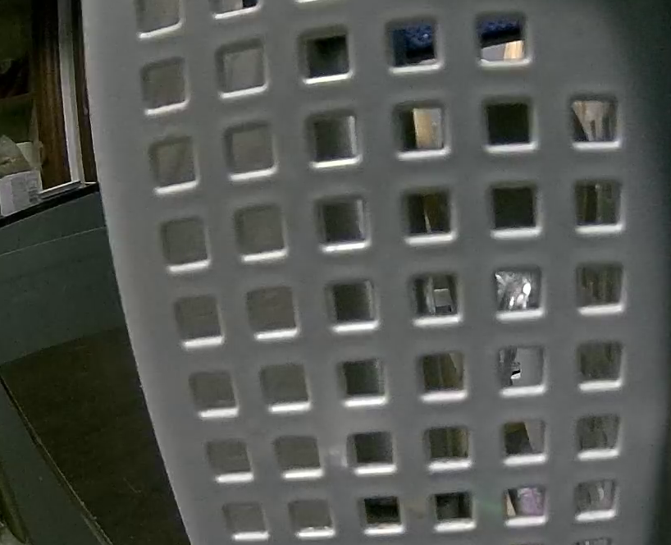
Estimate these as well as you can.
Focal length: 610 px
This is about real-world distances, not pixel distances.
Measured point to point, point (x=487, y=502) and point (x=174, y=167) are 0.057 m apart.
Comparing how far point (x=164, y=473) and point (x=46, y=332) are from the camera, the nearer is point (x=164, y=473).
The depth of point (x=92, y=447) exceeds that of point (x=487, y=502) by 0.226 m.
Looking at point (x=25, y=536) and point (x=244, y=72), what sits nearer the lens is point (x=244, y=72).
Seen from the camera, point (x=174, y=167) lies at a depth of 0.070 m.
